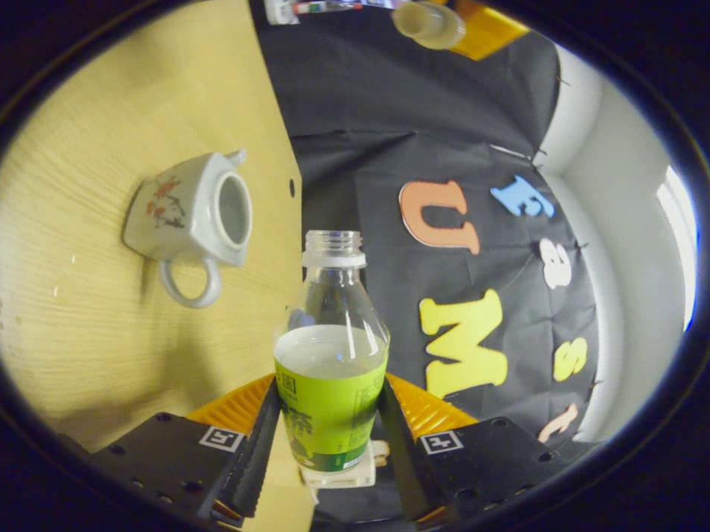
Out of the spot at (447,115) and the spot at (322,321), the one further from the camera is the spot at (447,115).
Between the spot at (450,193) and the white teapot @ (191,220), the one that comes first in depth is the white teapot @ (191,220).
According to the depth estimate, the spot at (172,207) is ten centimetres from the camera.
